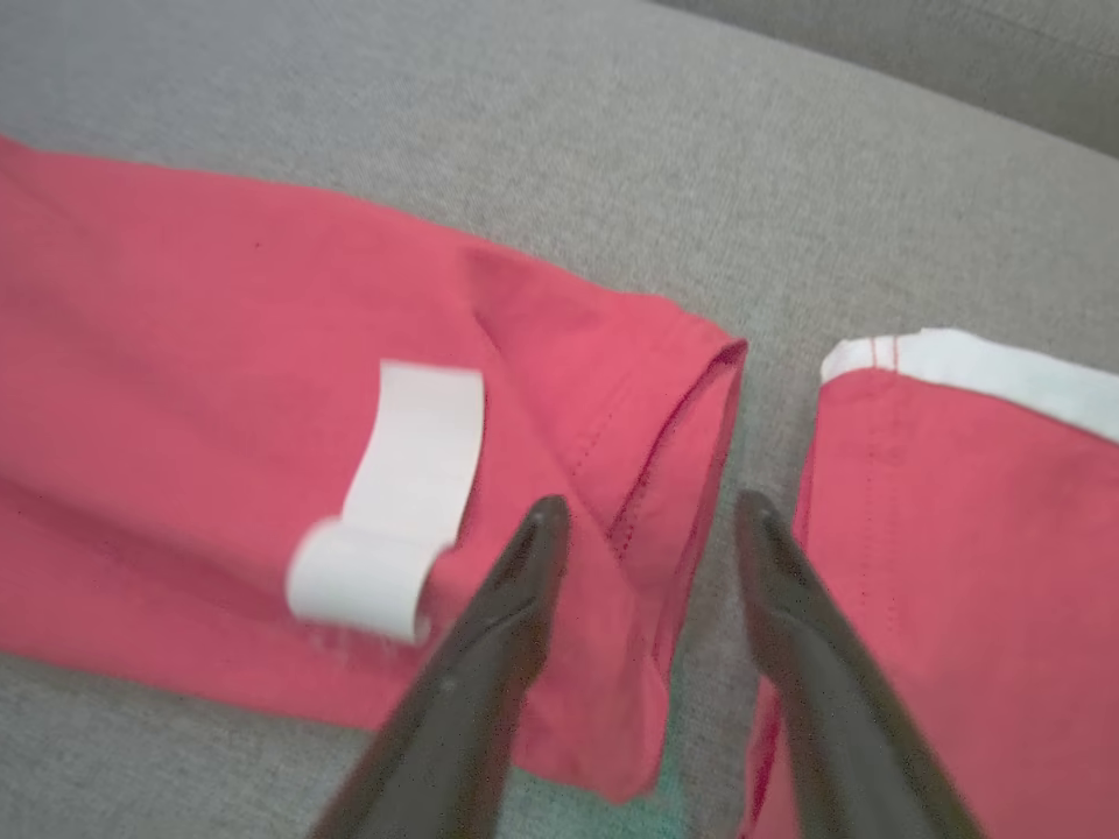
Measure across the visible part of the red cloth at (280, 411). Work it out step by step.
True size ≈ 13.2 cm
Endpoints: (211, 697), (334, 193)
Size in pixels = √((334 - 211)² + (697 - 193)²) = 519 px
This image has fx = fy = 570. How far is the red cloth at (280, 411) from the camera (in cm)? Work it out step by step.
Depth = focal length · true size / size in pixels = 570 · 13.2 / 519 = 14.5 cm
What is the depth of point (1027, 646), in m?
0.108
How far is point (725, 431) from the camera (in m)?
0.144
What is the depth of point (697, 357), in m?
0.141
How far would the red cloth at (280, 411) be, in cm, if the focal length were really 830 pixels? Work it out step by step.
Depth = focal length · true size / size in pixels = 830 · 13.2 / 519 = 21.1 cm
